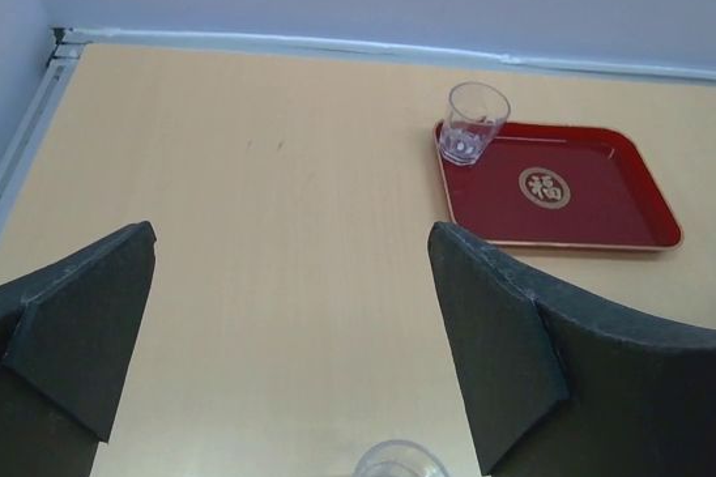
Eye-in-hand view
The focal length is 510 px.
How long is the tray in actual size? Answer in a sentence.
It comes to about 23.1 cm.
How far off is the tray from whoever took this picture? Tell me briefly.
About 53.8 cm.
